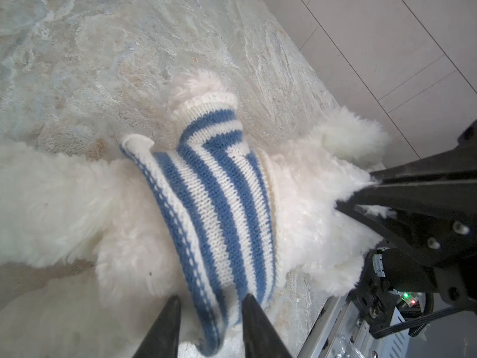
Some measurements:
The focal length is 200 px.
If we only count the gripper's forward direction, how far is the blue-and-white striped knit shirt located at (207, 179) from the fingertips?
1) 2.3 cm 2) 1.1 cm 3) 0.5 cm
1
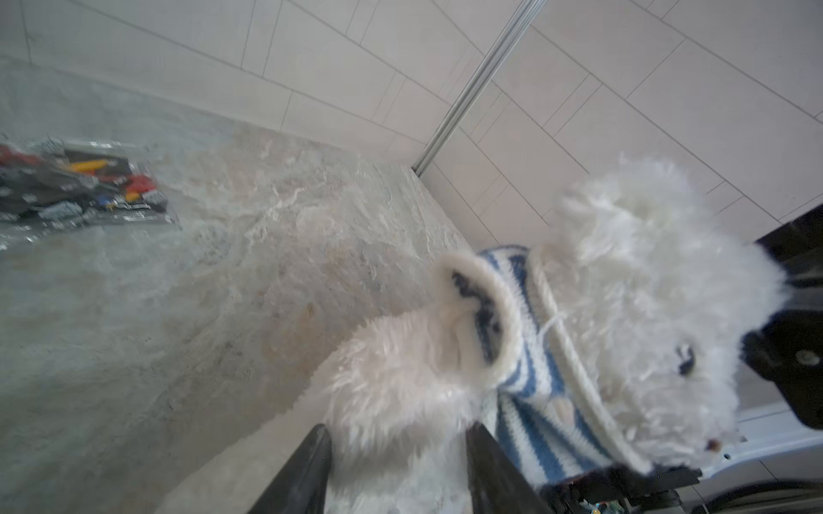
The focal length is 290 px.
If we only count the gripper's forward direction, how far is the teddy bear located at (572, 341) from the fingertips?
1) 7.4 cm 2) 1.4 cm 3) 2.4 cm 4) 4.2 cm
3
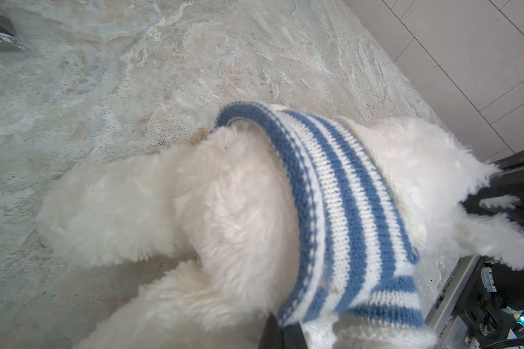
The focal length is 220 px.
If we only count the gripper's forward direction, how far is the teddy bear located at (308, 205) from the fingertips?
0.7 cm.
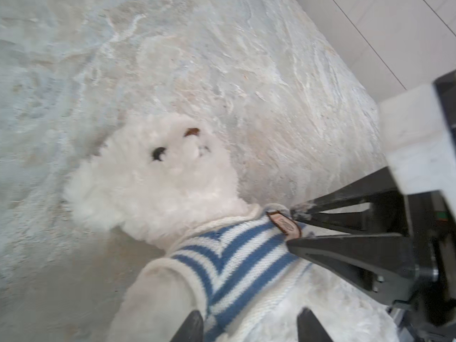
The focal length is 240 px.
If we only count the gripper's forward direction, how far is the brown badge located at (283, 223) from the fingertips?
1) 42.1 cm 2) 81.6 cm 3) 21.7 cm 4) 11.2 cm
4
